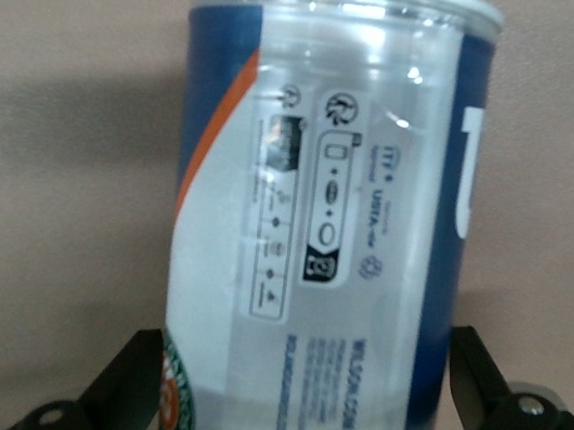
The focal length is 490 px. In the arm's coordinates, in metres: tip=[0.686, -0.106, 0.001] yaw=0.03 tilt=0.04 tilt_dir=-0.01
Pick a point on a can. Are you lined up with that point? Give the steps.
Can: at (339, 222)
Where the gripper would land: (308, 332)
Error right in the picture ≈ 0.009 m
Error up in the picture ≈ 0.055 m
Picture right, in the arm's axes = (cos(yaw), sin(yaw)) = (cos(0.03), sin(0.03)) = (1.000, 0.030)
Picture up, in the arm's axes = (-sin(yaw), cos(yaw)) = (-0.030, 1.000)
Move = error right × picture right + error up × picture up = 0.009 × (1.000, 0.030) + 0.055 × (-0.030, 1.000) = (0.007, 0.055) m
Goal = tip + move = (0.686, -0.106) + (0.007, 0.055) = (0.693, -0.051) m
Length of the move = √(0.007² + 0.055²) = 0.055 m
Lined up (within 0.02 m)? 0.055 ≥ 0.02, so no
